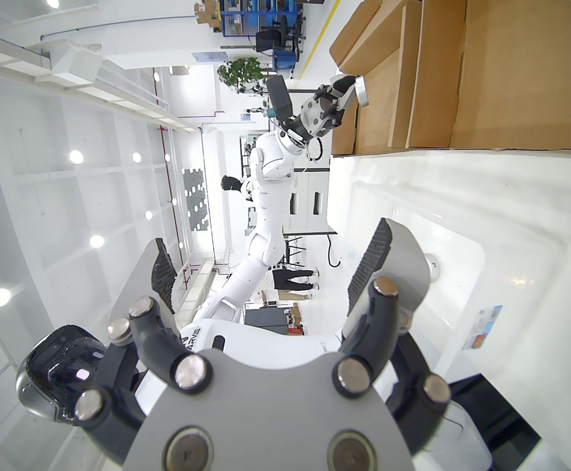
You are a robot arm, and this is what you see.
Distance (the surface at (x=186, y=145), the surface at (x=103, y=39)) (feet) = 10.3
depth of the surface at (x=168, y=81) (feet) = 18.5
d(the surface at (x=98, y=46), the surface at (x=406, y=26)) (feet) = 15.7
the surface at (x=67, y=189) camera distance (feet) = 11.5
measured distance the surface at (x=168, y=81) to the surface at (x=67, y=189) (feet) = 13.2
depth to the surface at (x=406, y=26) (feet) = 0.9
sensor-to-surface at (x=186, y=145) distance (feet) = 20.5
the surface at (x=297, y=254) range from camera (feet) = 14.4
